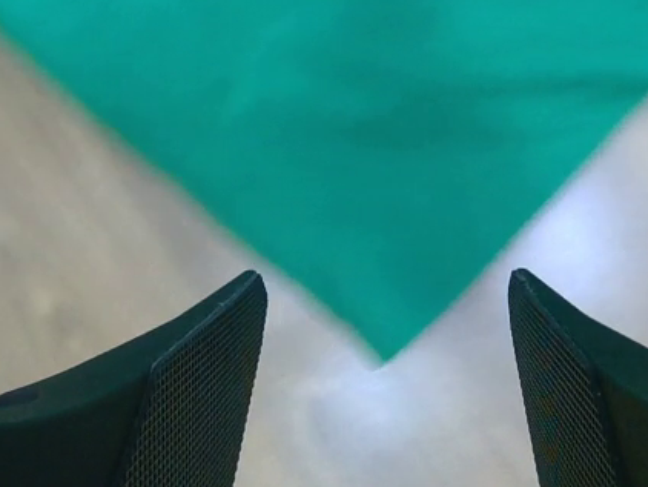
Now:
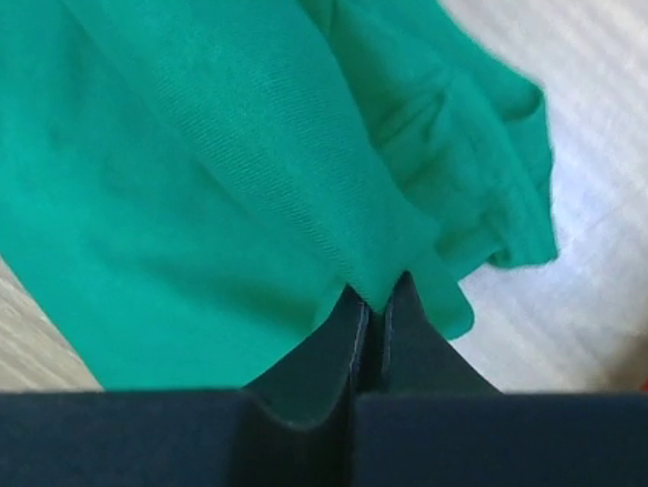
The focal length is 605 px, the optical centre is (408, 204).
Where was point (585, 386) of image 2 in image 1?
out of view
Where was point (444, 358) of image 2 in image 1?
on the gripper
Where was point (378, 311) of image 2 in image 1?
on the gripper
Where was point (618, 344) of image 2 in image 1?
out of view
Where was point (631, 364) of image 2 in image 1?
out of view
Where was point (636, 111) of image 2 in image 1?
out of view
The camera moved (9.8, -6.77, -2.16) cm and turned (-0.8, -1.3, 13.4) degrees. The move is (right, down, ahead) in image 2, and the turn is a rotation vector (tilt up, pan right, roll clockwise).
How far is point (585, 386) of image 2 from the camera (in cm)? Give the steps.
Match in image 1: out of view, so can't triangulate
Depth ~ 25.2 cm
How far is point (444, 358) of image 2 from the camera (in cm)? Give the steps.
Match in image 1: it moves with the camera, so can't triangulate
Depth ~ 9.1 cm
